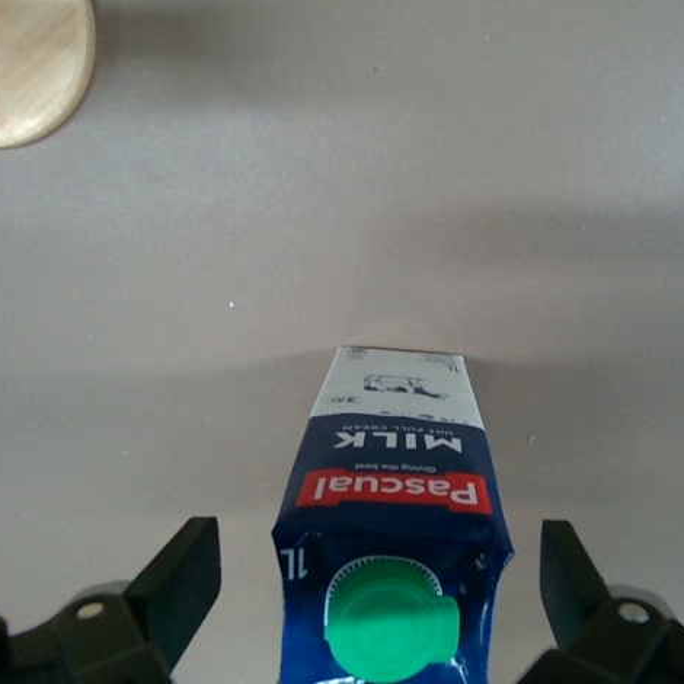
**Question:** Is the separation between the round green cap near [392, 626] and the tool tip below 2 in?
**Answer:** Yes

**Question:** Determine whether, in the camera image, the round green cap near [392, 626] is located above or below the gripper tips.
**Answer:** Below

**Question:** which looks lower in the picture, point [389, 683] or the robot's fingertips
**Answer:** Point [389, 683]

